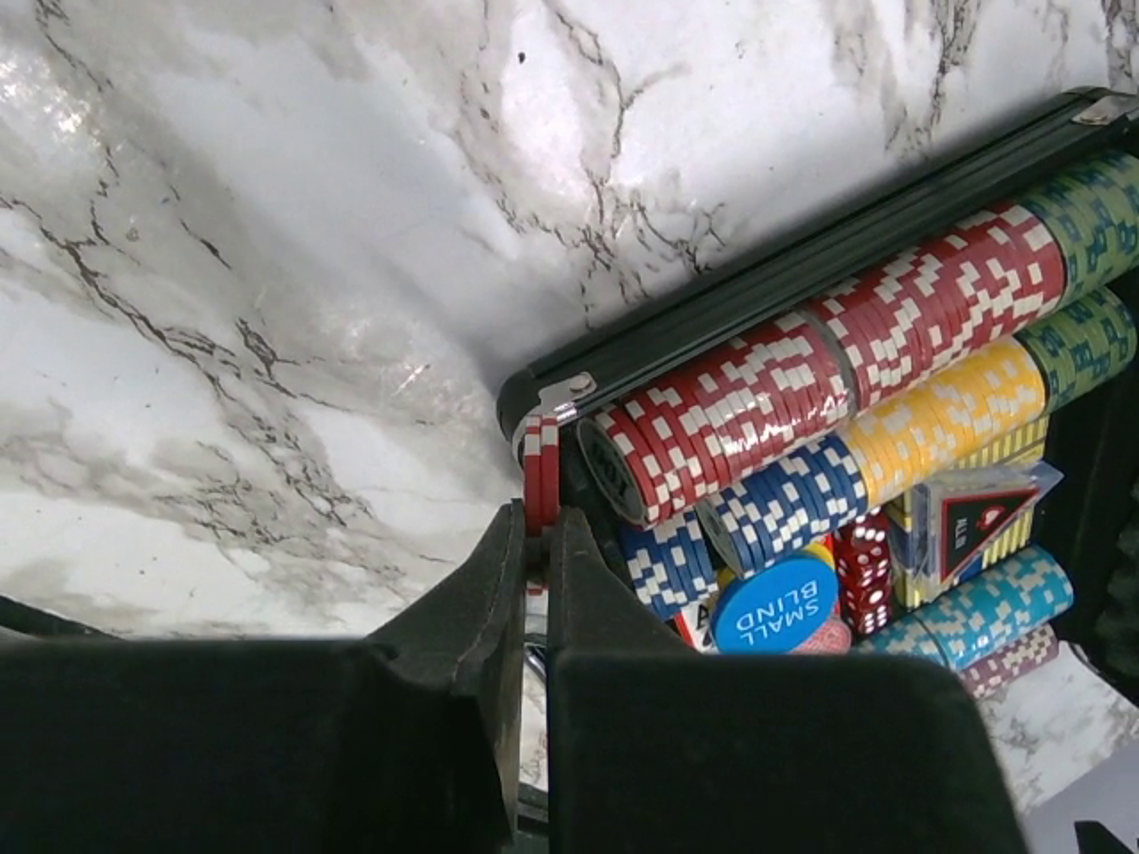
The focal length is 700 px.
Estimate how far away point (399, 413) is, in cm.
19.9
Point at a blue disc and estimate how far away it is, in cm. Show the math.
Position in the image: (778, 605)
Opposite edges: (710, 640), (837, 580)
Size in the image = √((837 - 710)² + (640 - 580)²) = 140 px
Physical size ≈ 5.1 cm
Distance = focal length · physical size / size in the image = 700 · 5.1 / 140 = 25.5 cm
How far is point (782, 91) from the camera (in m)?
0.18
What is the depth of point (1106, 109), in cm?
19.4
